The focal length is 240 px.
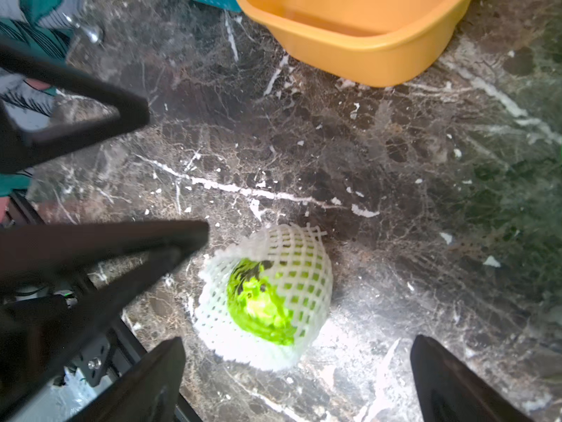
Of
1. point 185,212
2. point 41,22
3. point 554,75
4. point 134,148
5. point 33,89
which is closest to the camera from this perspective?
point 554,75

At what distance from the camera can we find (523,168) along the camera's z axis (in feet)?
0.46

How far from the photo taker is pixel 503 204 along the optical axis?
0.14m

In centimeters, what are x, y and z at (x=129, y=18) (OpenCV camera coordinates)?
(-21.0, -25.0, 34.7)

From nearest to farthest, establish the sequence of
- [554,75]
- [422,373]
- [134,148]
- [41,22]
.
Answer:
[422,373], [554,75], [134,148], [41,22]

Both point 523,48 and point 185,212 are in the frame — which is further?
point 185,212

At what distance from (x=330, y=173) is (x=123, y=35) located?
1.191ft

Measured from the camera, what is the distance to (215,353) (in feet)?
0.78

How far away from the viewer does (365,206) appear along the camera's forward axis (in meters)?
0.18

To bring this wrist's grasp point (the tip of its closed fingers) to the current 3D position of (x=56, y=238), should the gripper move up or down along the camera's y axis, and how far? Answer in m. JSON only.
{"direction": "up", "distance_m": 0.046}

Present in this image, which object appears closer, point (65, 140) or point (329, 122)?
point (65, 140)

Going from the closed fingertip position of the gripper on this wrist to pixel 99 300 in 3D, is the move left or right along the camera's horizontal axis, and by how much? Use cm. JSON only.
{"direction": "left", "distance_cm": 7.0}

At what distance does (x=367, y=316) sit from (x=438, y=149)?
124 mm

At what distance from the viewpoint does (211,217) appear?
0.826ft

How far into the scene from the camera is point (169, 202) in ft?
0.93

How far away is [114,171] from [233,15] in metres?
0.24

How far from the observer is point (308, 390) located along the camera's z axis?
191 mm

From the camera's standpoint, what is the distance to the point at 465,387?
0.06 m

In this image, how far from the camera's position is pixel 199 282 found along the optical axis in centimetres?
25.4

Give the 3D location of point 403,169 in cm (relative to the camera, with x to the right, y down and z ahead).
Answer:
(9.1, -2.9, 17.1)

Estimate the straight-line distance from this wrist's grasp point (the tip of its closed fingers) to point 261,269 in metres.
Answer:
0.06

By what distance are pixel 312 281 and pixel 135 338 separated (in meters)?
0.27

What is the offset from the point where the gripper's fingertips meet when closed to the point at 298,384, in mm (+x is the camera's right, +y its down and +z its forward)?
(9, 84, 102)

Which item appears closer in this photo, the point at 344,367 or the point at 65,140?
the point at 65,140

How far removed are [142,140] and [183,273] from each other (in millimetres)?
170

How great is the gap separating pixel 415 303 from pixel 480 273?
44 millimetres

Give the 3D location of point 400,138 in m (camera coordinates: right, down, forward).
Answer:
(0.090, -0.050, 0.173)
